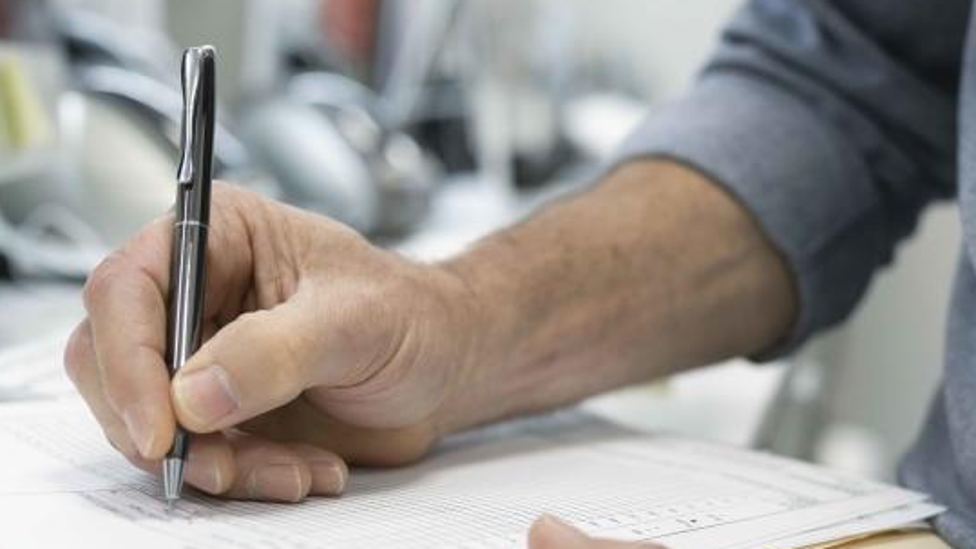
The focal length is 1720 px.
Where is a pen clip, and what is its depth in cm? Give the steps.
Position in the image: (196, 116)
Edge pixels: (192, 187), (200, 48)
Size in the image = sqrt((200 - 192)^2 + (187 - 48)^2) = 139 px
Actual size: about 4.0 cm
Distance from the camera = focal length * actual size / size in the image = 1720 * 4.0 / 139 = 49.5 cm
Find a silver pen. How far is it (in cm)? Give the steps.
Position in the image: (189, 240)
Edge pixels: (174, 500), (203, 48)
Size in the image = sqrt((203 - 174)^2 + (500 - 48)^2) = 453 px
Actual size: about 12.8 cm
Distance from the camera = focal length * actual size / size in the image = 1720 * 12.8 / 453 = 48.6 cm
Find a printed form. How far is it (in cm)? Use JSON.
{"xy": [344, 537], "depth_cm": 44.8}
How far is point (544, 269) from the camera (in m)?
0.594
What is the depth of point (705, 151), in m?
0.639
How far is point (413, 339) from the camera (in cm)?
52.3
